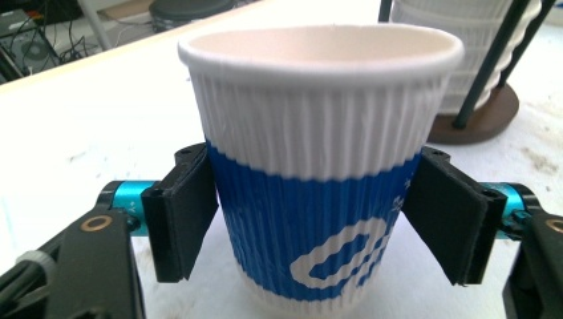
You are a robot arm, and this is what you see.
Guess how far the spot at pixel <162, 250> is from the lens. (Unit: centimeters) 7.2 centimeters
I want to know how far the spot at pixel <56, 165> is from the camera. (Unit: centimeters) 18.5 centimeters
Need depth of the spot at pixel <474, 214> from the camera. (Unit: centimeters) 6.5 centimeters
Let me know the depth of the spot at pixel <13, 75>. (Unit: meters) 1.146 meters
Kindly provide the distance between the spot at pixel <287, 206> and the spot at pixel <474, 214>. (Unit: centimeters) 4.3 centimeters
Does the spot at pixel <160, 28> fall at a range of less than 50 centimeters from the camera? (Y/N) N
